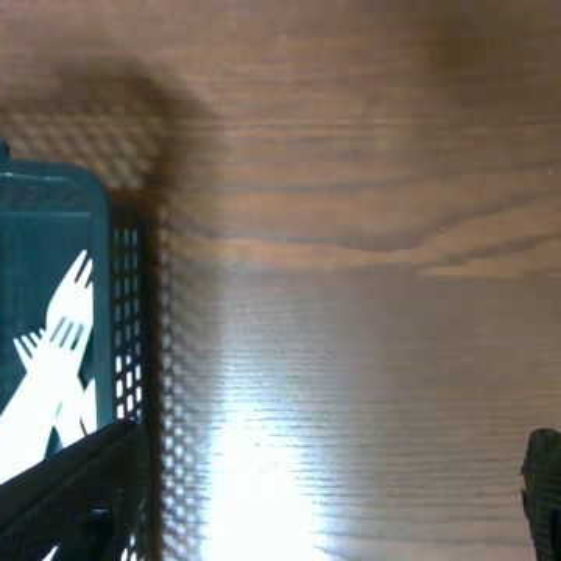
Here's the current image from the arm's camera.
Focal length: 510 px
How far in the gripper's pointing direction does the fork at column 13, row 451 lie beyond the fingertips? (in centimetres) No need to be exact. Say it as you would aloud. fifteen centimetres
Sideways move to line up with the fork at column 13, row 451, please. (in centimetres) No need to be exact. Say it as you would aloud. left eighteen centimetres
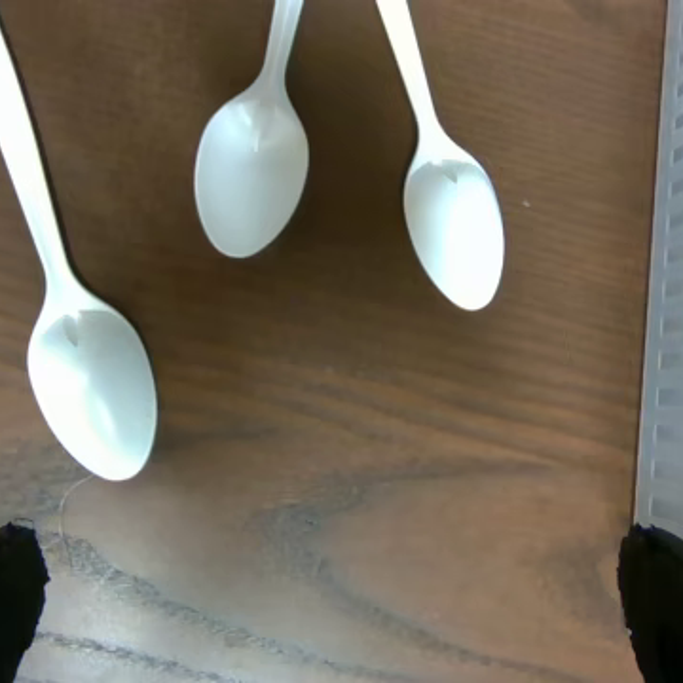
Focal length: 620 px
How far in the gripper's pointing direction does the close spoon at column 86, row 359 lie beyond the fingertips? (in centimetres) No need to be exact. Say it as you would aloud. ten centimetres
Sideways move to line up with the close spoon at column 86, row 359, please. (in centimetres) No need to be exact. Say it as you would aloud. left eight centimetres
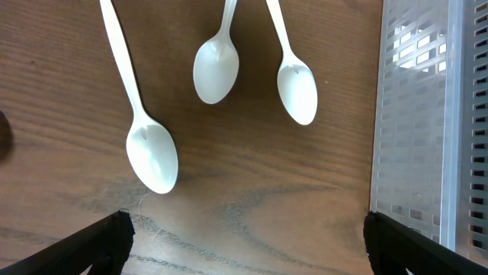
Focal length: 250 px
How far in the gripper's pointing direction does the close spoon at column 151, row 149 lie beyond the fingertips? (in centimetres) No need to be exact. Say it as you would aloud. ten centimetres
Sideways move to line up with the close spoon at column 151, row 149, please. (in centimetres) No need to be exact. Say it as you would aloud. left eight centimetres
